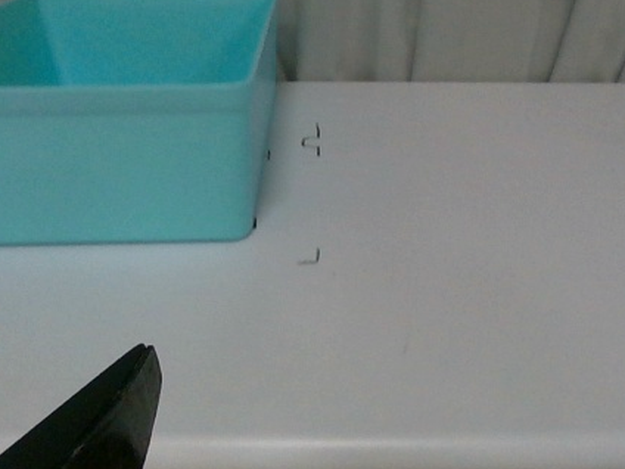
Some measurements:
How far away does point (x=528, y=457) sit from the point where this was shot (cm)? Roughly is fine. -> about 27 centimetres
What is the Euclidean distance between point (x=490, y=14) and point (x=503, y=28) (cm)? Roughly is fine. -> about 2 centimetres
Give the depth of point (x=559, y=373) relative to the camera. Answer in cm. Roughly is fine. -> about 30 centimetres
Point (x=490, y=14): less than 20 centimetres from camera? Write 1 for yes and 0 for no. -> 0
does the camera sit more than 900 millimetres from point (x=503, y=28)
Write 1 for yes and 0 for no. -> 0
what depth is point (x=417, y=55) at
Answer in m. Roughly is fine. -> about 0.60 metres
